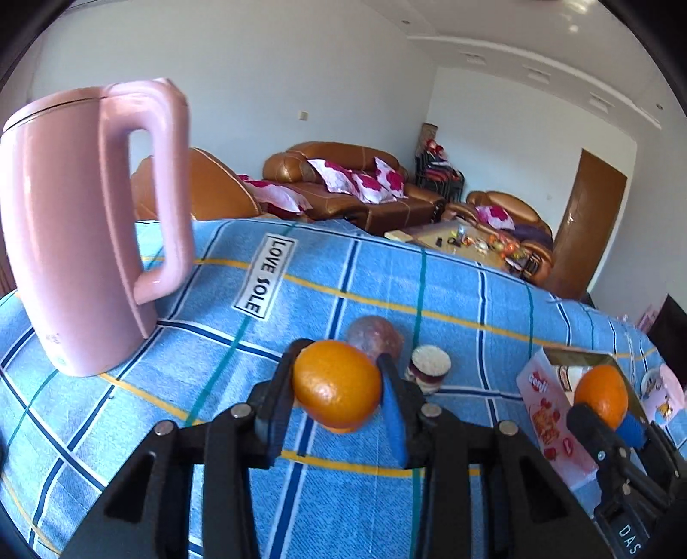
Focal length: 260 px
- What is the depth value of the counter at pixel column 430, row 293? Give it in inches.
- That's 10.5 inches.
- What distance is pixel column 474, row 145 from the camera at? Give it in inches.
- 127.4 inches.
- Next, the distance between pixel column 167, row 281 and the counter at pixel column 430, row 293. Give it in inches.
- Best guess: 9.7 inches.
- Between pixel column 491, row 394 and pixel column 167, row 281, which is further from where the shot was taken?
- Pixel column 491, row 394, by depth.
